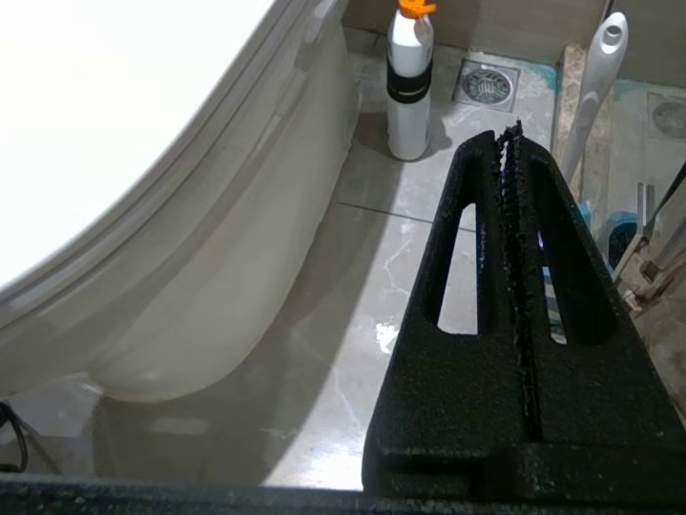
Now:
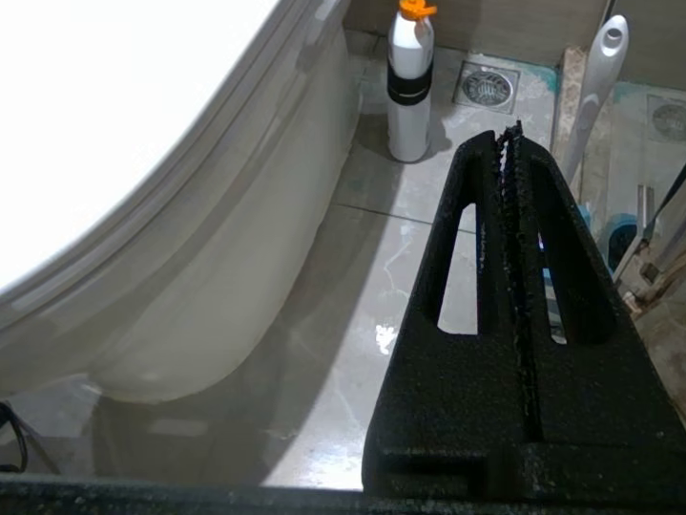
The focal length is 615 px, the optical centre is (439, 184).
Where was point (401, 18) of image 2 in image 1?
[400, 16]
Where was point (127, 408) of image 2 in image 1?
[127, 407]
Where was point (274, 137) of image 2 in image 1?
[273, 135]
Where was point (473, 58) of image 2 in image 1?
[473, 56]
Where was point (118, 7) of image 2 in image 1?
[116, 5]
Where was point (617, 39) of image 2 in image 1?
[617, 37]
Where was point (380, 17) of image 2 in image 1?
[379, 15]
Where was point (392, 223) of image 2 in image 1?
[392, 221]
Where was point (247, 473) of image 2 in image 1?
[247, 472]
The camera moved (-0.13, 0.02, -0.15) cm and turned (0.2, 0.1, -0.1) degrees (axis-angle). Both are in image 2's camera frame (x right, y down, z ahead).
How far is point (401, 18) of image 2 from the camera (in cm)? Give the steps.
Match in image 1: (400, 16)
Lens distortion: small
Corrected for the turn = (400, 16) rotated by (-0.2, -0.1, 0.1) degrees = (399, 18)
Shift in x = 399 - 401 = -2 px, too small to triangulate
Depth by eye ≈ 74.8 cm
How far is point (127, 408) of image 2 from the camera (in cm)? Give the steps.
Match in image 1: (127, 407)
Lens distortion: small
Corrected for the turn = (127, 407) rotated by (-0.2, -0.1, 0.1) degrees = (125, 409)
Shift in x = 125 - 127 = -2 px, too small to triangulate
Depth by eye ≈ 71.4 cm
